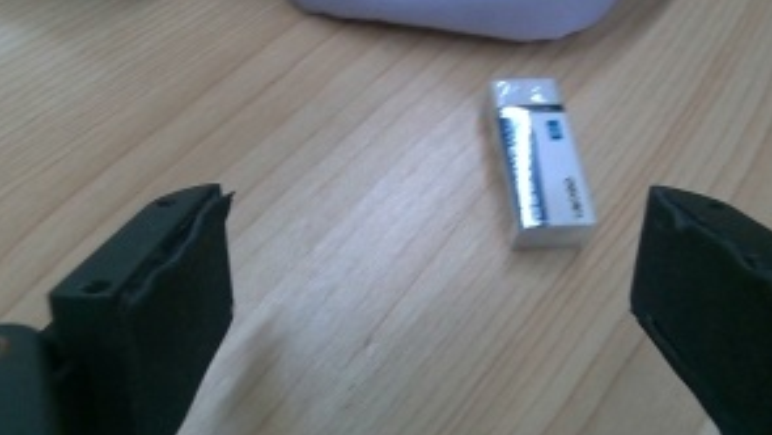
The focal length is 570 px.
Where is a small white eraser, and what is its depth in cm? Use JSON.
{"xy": [545, 179], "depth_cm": 13.0}
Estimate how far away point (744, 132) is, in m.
0.155
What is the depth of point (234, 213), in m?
0.135
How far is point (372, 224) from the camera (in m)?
0.135
